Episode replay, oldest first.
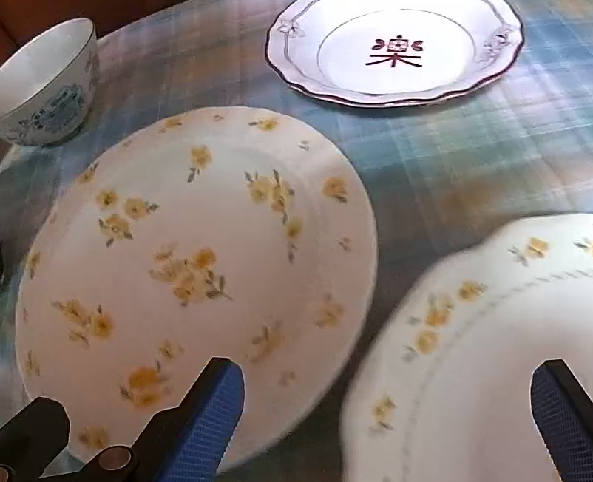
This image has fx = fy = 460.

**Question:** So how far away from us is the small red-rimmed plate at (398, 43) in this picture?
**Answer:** ~30 centimetres

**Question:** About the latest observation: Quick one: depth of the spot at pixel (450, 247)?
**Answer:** ~22 centimetres

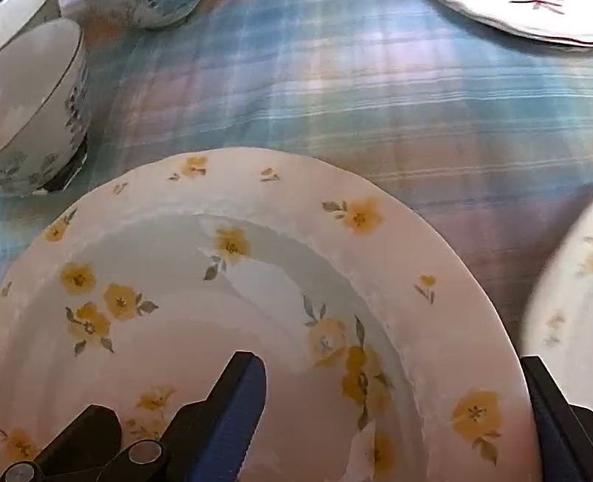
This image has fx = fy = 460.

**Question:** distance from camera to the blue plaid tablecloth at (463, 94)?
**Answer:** ~23 centimetres

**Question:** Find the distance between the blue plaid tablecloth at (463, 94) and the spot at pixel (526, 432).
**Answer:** ~20 centimetres

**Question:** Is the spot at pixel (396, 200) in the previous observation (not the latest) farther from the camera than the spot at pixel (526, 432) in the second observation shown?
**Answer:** Yep

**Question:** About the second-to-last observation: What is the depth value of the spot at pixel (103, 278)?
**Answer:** ~25 centimetres

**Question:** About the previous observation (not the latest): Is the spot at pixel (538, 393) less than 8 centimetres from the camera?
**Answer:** Nope

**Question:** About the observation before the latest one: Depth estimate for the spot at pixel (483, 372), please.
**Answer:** ~17 centimetres

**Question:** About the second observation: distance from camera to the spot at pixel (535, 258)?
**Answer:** ~18 centimetres

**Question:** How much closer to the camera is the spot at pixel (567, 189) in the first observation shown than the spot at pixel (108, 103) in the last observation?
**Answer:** 8 centimetres

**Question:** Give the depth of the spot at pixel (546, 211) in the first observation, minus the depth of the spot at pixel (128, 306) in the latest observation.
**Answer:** 6 centimetres

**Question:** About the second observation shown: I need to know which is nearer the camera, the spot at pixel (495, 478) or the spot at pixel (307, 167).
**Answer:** The spot at pixel (495, 478)

